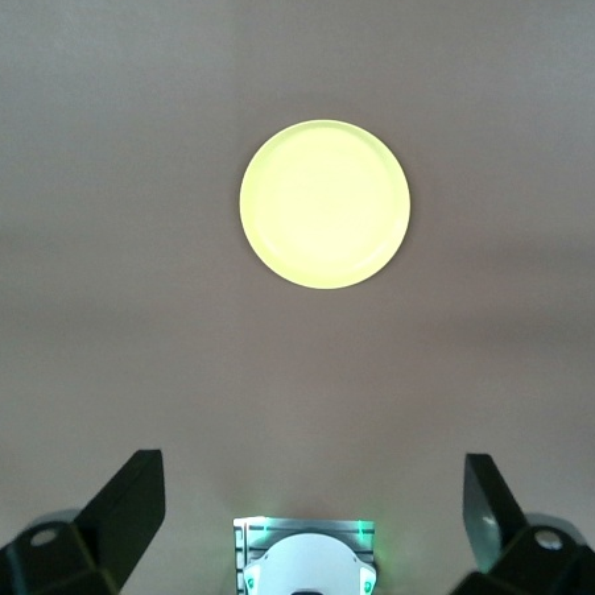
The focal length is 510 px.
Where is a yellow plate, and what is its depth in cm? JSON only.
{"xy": [325, 205], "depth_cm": 56.5}
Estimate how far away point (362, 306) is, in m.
0.607
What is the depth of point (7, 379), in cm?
63.1
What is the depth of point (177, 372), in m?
0.631
